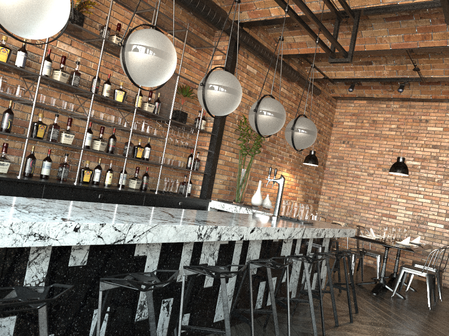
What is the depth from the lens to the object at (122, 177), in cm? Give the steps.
Edge pixels: (125, 167), (122, 187)
Real span parallel to the image plane ≈ 23.7 cm
Span in the image = sqrt((125 - 122)^2 + (187 - 167)^2) = 20 px
Focal length ≈ 390 px
Distance = focal length * real span / span in the image = 390 * 23.7 / 20 = 462.1 cm
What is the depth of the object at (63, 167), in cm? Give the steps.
Edge pixels: (67, 153), (61, 180)
Real span parallel to the image plane ≈ 28.5 cm
Span in the image = sqrt((67 - 61)^2 + (180 - 153)^2) = 28 px
Distance = focal length * real span / span in the image = 390 * 28.5 / 28 = 397.0 cm
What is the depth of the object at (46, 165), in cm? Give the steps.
Edge pixels: (50, 148), (44, 178)
Real span parallel to the image plane ≈ 30.1 cm
Span in the image = sqrt((50 - 44)^2 + (178 - 148)^2) = 31 px
Distance = focal length * real span / span in the image = 390 * 30.1 / 31 = 378.7 cm
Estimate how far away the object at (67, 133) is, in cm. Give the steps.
Edge pixels: (70, 117), (65, 144)
Real span parallel to the image plane ≈ 27.0 cm
Span in the image = sqrt((70 - 65)^2 + (144 - 117)^2) = 27 px
Distance = focal length * real span / span in the image = 390 * 27.0 / 27 = 390.0 cm
